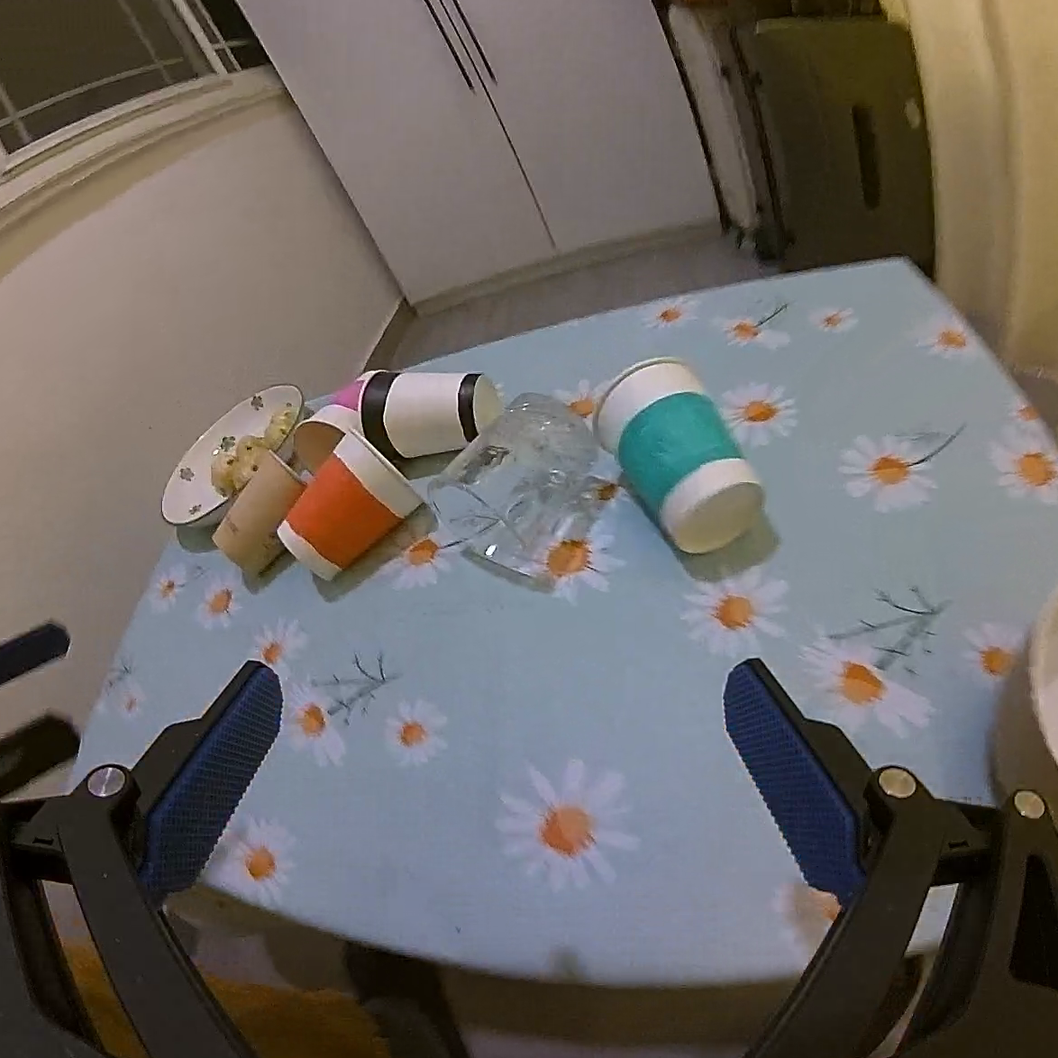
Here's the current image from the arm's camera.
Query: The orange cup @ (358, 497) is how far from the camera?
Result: about 35.9 centimeters
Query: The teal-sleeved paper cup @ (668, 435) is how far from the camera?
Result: about 27.0 centimeters
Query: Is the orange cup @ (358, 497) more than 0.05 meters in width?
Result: yes
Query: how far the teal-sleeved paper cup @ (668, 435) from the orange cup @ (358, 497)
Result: about 20.2 centimeters
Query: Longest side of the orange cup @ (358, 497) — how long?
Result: about 9.2 centimeters
